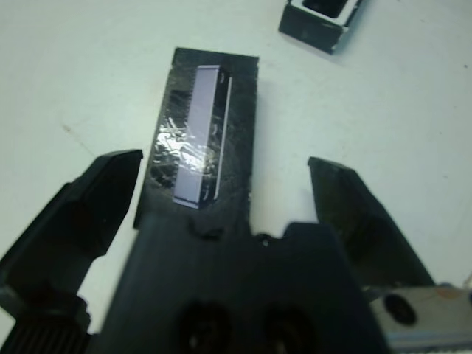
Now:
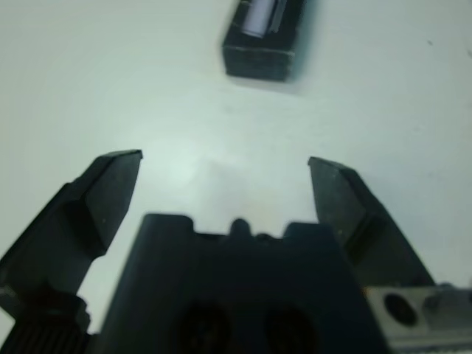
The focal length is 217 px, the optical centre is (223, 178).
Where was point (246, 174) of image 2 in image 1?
[271, 130]
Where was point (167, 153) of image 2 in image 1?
hidden
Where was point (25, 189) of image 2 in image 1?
[17, 83]
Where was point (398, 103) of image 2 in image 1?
[429, 105]
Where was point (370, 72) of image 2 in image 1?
[410, 70]
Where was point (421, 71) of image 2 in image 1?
[453, 84]
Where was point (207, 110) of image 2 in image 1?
hidden
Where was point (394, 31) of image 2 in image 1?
[436, 42]
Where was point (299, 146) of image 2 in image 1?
[331, 117]
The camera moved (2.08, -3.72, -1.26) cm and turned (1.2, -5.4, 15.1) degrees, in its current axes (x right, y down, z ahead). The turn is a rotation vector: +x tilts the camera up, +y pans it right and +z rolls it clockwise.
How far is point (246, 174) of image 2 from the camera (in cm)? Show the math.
Match in image 1: (271, 130)
Lens distortion: small
Without the rotation = (271, 130) rotated by (-1.2, 5.4, -15.1) degrees = (278, 120)
Disparity in y = 120 - 174 = -54 px
Pixels from centre = 120 - 178 = -58 px
Depth = (focal length · move down - pixels from centre · move ahead) / disparity = (217 · (-3.72) - (-58) · (-1.26)) / (-54) = (-807.24 - 73.08) / (-54) = -880.32 / (-54) = 16.3 cm
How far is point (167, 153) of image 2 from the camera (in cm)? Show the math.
Match in image 1: hidden, so can't triangulate
Estimated depth ≈ 17.6 cm
